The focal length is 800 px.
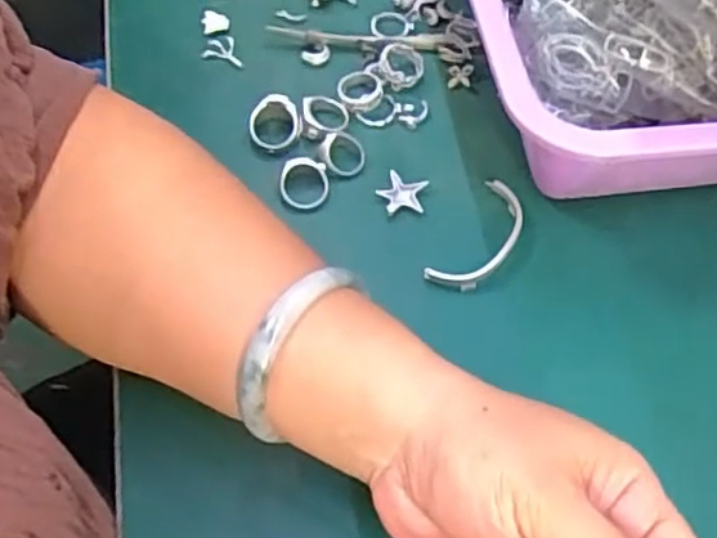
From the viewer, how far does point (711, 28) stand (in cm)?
31.5

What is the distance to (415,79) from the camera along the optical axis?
42.2 centimetres

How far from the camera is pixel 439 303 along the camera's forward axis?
0.36 m

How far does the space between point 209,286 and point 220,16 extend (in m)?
0.21

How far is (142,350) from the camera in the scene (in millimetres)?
307

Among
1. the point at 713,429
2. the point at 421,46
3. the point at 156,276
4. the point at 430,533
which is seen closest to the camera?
the point at 430,533

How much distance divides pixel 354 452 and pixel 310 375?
0.097 ft

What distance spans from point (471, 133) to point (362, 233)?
8.5 centimetres

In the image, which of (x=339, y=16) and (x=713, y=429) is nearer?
(x=713, y=429)

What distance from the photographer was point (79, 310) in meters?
0.31

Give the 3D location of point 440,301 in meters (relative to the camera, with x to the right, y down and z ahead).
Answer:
(0.038, 0.015, 0.362)

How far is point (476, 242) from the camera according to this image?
37.4 cm

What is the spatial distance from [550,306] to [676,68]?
11.9cm

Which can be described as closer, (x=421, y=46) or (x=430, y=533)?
(x=430, y=533)

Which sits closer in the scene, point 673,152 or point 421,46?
point 673,152

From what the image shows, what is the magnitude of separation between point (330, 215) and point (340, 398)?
0.14 meters

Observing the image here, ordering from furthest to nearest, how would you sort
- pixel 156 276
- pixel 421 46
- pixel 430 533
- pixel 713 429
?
pixel 421 46 → pixel 713 429 → pixel 156 276 → pixel 430 533

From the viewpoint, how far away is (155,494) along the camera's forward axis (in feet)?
1.03

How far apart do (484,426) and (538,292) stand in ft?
0.46

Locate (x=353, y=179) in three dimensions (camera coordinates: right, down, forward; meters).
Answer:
(-0.002, -0.044, 0.390)

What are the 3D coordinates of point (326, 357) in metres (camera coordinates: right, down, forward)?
(-0.010, 0.029, 0.269)

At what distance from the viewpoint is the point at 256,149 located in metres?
0.40

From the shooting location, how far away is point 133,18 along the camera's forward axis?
44.2 centimetres
